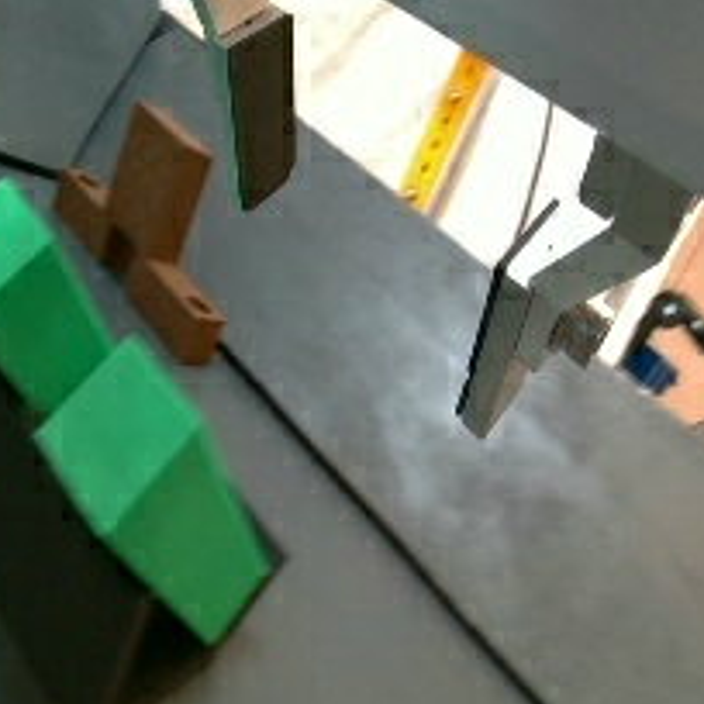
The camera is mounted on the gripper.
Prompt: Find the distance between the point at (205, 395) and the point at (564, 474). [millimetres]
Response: Around 254 millimetres

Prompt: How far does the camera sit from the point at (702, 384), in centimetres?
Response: Around 260.1 centimetres

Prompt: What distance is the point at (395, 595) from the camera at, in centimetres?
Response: Around 32.0 centimetres

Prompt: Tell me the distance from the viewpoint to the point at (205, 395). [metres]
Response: Around 0.366 metres

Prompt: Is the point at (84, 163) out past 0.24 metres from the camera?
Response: Yes

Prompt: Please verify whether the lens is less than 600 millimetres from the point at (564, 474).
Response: Yes

